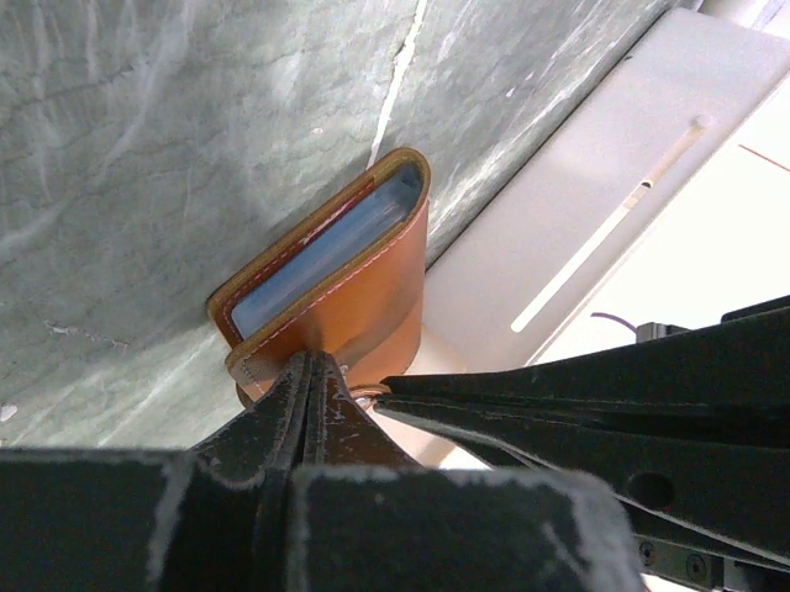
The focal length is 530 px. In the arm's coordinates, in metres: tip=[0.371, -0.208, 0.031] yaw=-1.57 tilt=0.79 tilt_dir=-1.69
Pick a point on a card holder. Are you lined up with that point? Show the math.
Card holder: pixel (325, 295)
Where the gripper would land if lowered vertically: (262, 312)
Gap right in the image ≈ 0.007 m
Gap up in the image ≈ 0.022 m
Image right, in the arm's axes = (cos(yaw), sin(yaw)) = (cos(-1.57), sin(-1.57)) = (0.001, -1.000)
Image up, in the arm's axes = (-sin(yaw), cos(yaw)) = (1.000, 0.001)
Move = gap right × image right + gap up × image up = 0.007 × (0.001, -1.000) + 0.022 × (1.000, 0.001) = (0.022, -0.007) m
New position = tip + move = (0.371, -0.208) + (0.022, -0.007) = (0.393, -0.215) m
Distance to move = √(0.022² + (-0.007)²) = 0.023 m
Lined up (within 0.02 m)? 0.023 ≥ 0.02, so no
